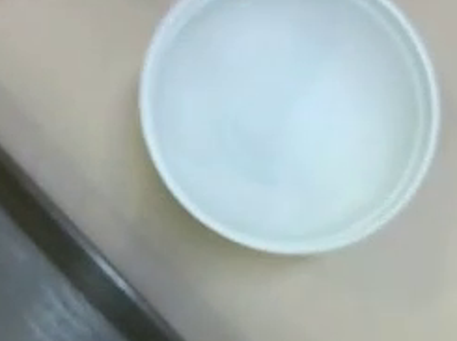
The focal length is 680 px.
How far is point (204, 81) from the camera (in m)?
0.26
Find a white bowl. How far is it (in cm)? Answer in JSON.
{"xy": [290, 94], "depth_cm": 26.7}
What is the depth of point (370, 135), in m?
0.27
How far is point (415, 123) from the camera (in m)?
0.26
